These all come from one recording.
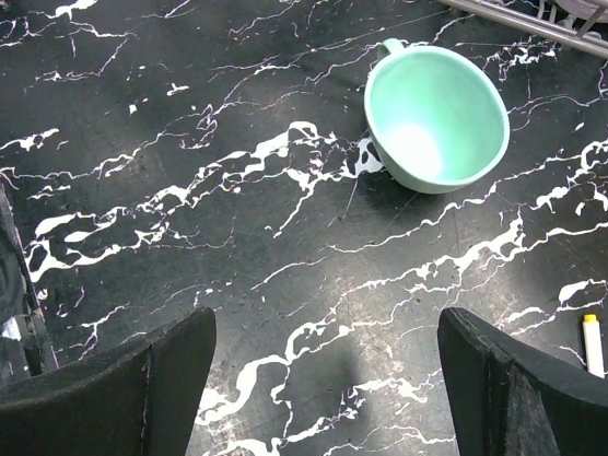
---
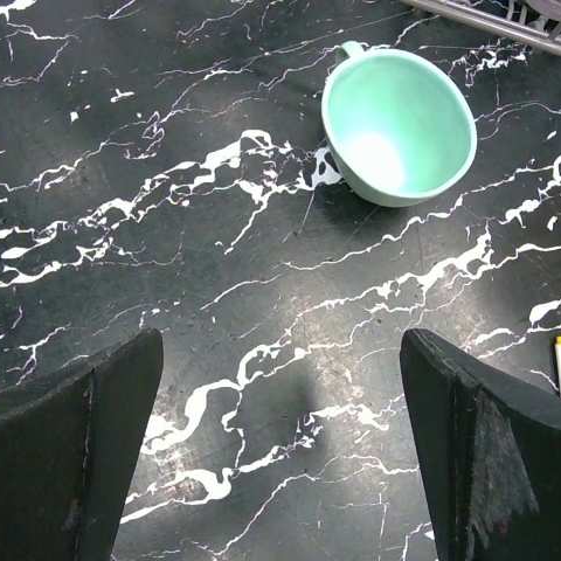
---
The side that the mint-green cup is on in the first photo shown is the right.
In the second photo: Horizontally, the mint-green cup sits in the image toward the right.
